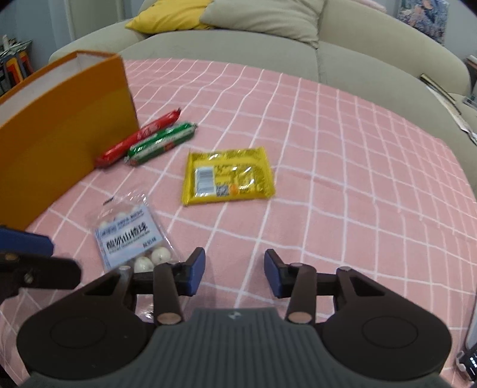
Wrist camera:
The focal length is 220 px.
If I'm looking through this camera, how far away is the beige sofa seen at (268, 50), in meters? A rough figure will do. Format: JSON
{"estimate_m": 0.50}
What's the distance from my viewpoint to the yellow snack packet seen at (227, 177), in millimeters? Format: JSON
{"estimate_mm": 207}
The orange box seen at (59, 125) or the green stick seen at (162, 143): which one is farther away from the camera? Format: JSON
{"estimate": "green stick"}
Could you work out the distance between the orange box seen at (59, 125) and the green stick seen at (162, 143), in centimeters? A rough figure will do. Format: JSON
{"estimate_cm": 12}
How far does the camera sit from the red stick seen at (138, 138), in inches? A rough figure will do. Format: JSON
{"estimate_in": 9}
